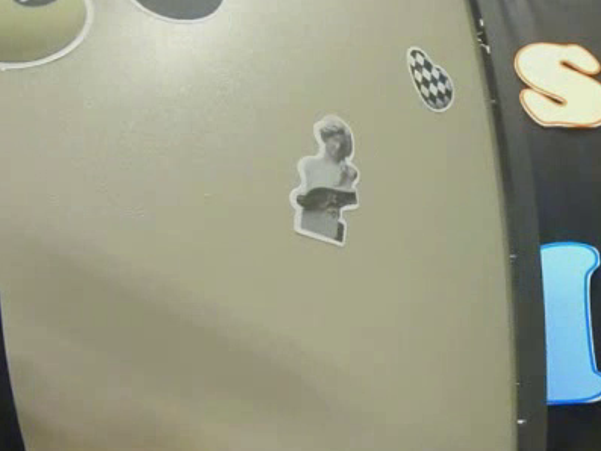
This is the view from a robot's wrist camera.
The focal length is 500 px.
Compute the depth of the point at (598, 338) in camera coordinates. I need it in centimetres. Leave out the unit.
70.1
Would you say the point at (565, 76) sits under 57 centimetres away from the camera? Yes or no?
No
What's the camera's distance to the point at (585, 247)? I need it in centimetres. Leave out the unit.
76.6
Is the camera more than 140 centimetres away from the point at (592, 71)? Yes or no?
No
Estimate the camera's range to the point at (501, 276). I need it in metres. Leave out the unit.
0.310
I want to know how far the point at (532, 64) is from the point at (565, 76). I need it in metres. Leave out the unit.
0.080
